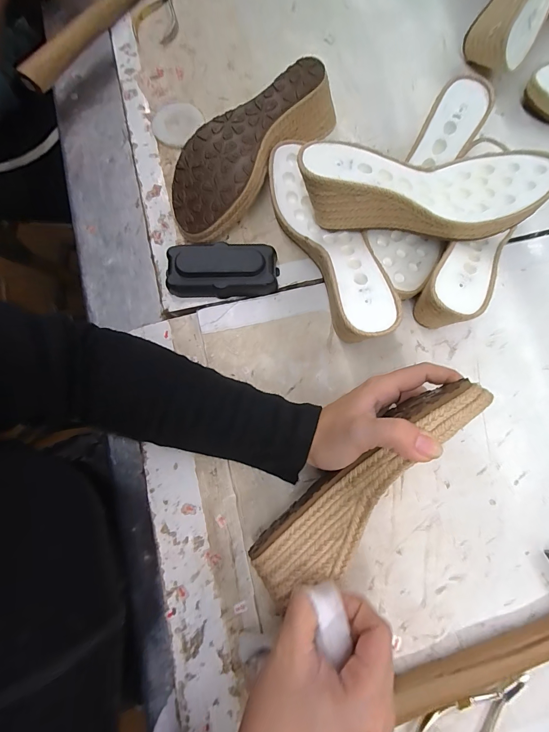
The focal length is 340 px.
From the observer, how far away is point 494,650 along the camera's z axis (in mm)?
265

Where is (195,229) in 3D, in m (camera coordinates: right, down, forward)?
(-0.077, -0.135, 0.342)

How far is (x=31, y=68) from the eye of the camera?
14.72 inches

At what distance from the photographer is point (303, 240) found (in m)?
0.34

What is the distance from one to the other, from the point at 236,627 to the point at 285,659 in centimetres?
9.4

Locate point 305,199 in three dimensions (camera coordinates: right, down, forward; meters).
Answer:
(0.033, -0.170, 0.351)

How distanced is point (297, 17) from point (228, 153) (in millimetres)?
275

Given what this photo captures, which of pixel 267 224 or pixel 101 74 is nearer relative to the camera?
pixel 267 224

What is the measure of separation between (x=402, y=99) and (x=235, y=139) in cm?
22.2

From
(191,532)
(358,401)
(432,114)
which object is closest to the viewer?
(358,401)

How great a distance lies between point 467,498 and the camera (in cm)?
30.6

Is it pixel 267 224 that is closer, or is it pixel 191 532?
pixel 191 532

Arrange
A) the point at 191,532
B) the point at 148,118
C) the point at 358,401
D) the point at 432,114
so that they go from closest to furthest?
the point at 358,401 → the point at 191,532 → the point at 432,114 → the point at 148,118

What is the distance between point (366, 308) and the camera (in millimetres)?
286

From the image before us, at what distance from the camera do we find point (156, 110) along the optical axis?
396 mm

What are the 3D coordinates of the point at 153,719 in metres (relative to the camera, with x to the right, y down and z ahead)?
(-0.095, 0.281, 0.280)

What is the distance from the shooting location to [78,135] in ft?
1.34

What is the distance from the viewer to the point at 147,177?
0.38m

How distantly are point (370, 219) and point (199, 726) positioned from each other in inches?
17.21

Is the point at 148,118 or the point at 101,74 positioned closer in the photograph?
the point at 148,118

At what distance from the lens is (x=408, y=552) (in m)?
0.29

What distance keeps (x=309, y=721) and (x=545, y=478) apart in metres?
0.28

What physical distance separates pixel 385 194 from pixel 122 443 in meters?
0.32
